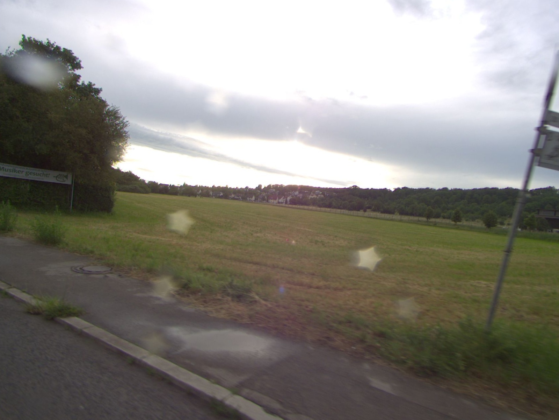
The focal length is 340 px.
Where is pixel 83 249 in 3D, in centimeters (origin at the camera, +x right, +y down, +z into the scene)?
(-439, 85, 782)

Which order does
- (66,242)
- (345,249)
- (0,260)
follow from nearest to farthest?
(0,260)
(66,242)
(345,249)

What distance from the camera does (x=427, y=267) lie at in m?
11.8

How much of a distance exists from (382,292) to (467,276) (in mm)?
5217

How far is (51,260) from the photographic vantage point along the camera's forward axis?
22.7ft

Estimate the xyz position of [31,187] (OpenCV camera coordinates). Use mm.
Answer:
(-14103, -1233, 20021)

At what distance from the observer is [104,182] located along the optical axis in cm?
2396

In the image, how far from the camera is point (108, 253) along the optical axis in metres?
7.49

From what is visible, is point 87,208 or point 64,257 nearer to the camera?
point 64,257

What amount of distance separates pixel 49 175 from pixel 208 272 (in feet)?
57.9

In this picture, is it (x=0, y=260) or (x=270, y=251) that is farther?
(x=270, y=251)

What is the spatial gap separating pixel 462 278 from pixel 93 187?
2178cm

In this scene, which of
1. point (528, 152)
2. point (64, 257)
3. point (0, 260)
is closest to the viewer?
point (528, 152)

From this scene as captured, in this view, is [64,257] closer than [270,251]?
Yes

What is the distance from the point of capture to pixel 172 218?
28.1 metres

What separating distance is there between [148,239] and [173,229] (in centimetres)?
638

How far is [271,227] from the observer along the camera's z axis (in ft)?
99.0

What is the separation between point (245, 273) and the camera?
24.9 feet

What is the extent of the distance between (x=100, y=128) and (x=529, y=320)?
22.4 metres

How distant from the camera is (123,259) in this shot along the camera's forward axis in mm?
7014

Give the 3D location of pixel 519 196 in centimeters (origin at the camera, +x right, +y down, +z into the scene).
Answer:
(260, -14, 367)

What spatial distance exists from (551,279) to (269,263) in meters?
10.5

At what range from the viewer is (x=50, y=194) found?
67.5 ft
